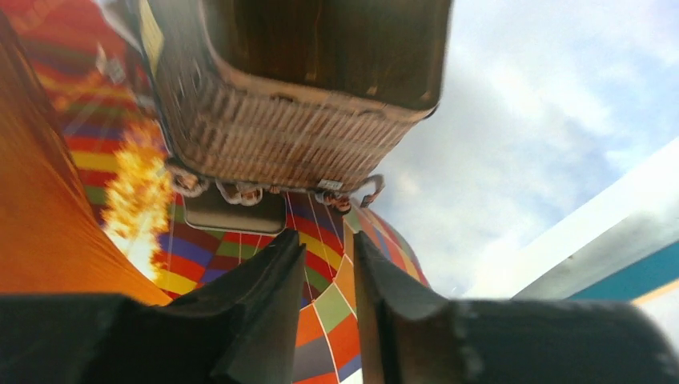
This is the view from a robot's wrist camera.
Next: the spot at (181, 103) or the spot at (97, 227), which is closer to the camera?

spot at (181, 103)

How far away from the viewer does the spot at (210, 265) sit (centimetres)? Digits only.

15.6

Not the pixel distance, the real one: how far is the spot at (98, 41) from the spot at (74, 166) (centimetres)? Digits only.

4.5

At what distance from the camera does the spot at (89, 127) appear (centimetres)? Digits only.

10.8

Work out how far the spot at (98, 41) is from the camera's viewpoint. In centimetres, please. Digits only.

9.3

